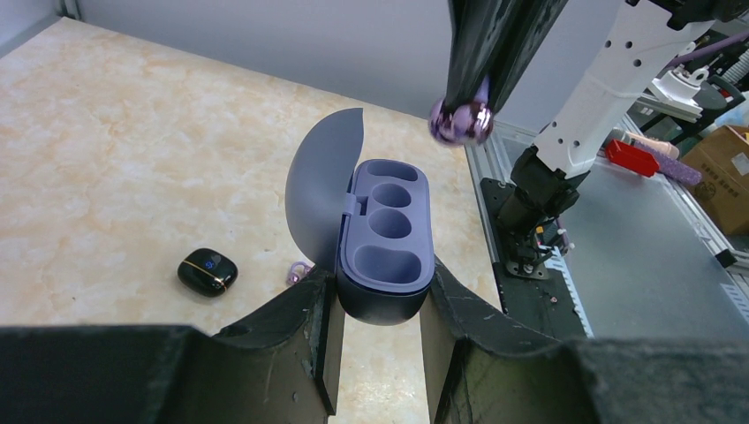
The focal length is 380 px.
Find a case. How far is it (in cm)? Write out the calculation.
Pixel: (386, 222)
Opposite edges: (305, 136), (425, 297)
Size in the image = sqrt((425 - 305)^2 + (297 - 136)^2) = 201 px
Physical size ≈ 5.8 cm
Depth = focal length * physical size / size in the image = 380 * 5.8 / 201 = 11.0 cm
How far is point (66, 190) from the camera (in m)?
0.41
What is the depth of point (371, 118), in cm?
69.2
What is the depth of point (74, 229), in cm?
38.7
